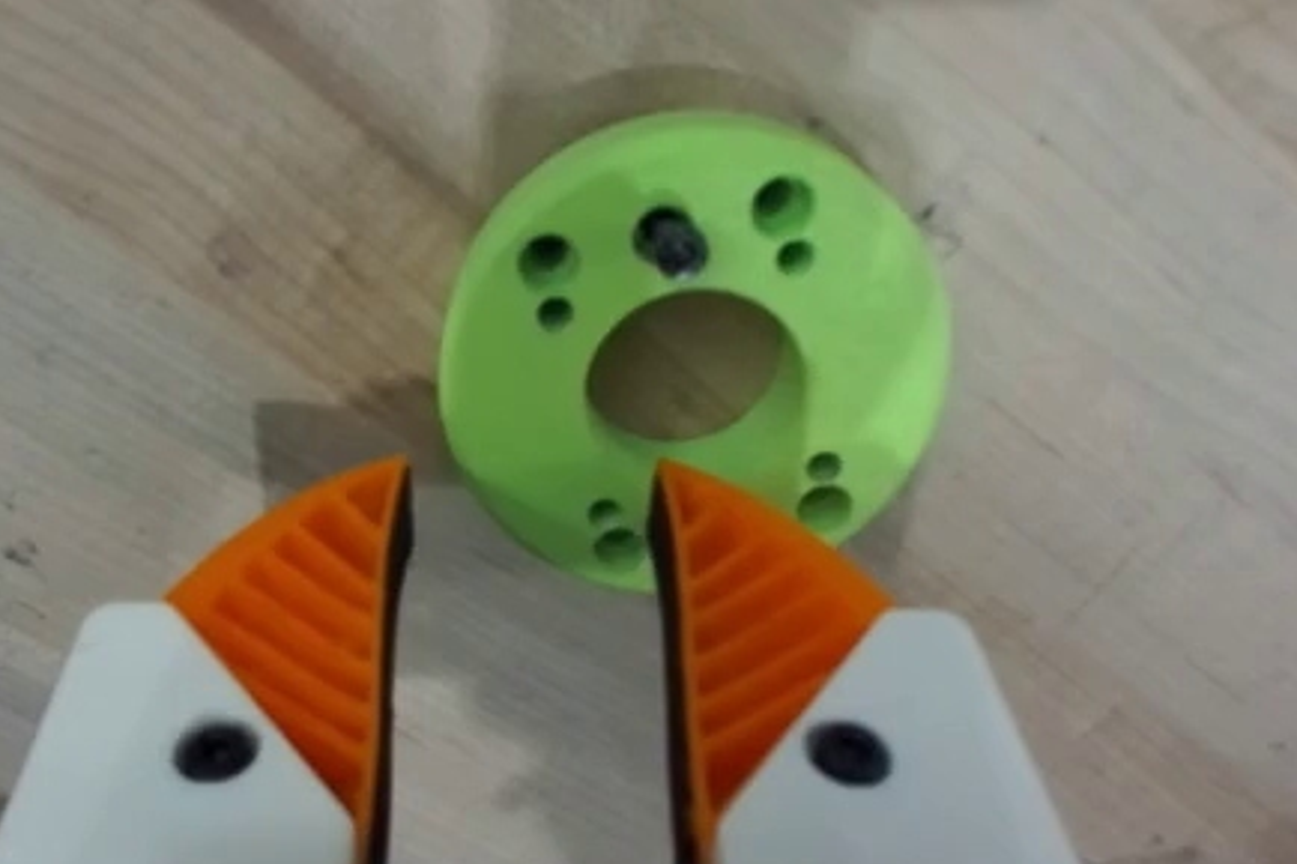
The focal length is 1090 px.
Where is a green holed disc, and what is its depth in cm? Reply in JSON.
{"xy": [691, 201], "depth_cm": 17.3}
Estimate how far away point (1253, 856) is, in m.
0.27
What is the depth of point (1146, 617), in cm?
23.7
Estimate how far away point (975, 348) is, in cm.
20.9
